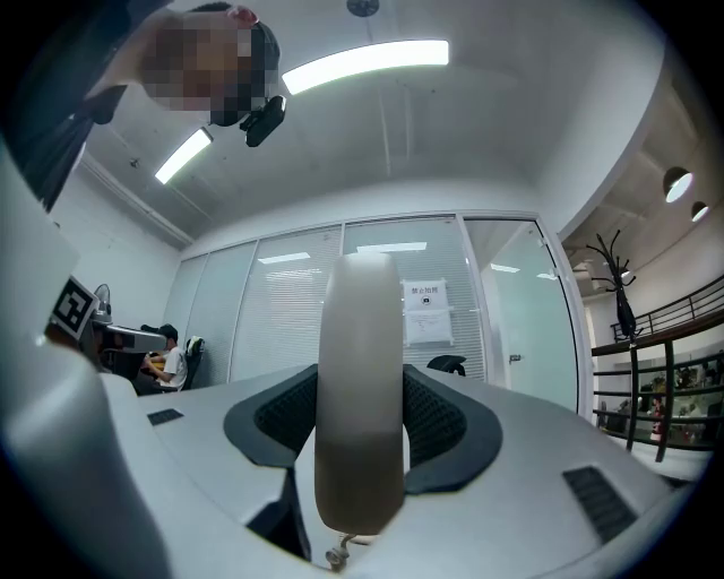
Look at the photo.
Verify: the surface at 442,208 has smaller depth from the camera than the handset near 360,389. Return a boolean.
false
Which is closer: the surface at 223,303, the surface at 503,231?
surface at 503,231
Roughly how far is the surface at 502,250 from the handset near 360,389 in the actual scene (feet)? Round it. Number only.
6
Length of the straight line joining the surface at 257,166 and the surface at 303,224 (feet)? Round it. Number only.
5
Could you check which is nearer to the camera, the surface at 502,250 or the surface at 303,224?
surface at 502,250
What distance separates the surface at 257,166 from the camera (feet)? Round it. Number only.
7
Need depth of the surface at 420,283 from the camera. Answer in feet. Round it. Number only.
4
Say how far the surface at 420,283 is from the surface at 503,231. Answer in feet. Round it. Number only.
3
